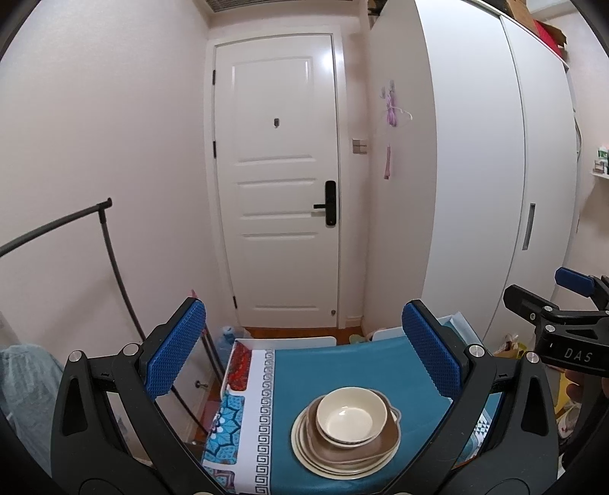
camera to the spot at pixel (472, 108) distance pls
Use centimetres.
About 51.4 cm
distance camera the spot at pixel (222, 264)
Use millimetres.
About 1461 mm
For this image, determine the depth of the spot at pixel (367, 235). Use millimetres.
About 1454 mm
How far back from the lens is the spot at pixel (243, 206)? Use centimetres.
About 137.7 cm
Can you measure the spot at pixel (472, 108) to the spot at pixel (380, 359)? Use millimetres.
About 806 mm
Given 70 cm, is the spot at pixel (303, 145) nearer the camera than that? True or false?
False
